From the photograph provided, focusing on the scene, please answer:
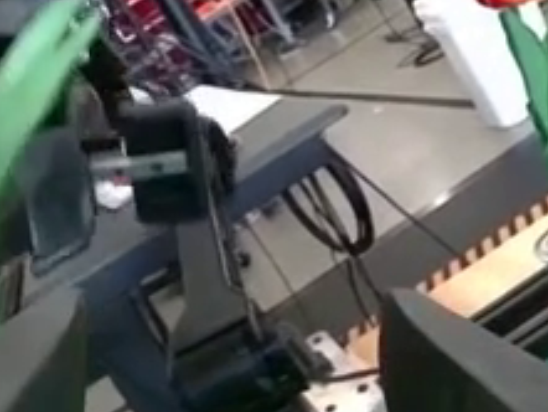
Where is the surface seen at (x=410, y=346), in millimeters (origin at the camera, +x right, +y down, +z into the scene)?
(16, 17, 101)

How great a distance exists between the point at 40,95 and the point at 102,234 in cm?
74.8

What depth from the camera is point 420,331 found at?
97mm

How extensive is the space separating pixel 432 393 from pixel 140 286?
2.887ft

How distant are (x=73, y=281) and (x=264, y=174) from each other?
0.264 metres

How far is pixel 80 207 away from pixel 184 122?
0.067m

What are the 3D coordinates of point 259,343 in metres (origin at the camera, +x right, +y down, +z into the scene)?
(-0.012, 0.093, 0.549)

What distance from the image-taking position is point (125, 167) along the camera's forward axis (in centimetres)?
38.4

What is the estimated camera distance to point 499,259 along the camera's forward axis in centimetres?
76.1

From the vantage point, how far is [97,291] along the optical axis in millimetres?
946

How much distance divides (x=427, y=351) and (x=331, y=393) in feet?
1.923

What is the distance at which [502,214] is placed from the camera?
2756mm

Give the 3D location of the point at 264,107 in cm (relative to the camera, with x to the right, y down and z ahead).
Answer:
(-1.8, -14.1, 116.0)

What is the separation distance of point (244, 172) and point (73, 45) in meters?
0.648

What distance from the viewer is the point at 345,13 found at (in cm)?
500.9

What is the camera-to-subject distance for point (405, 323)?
4.05 inches

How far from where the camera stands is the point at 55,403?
0.290 ft

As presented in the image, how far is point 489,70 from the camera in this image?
3388mm
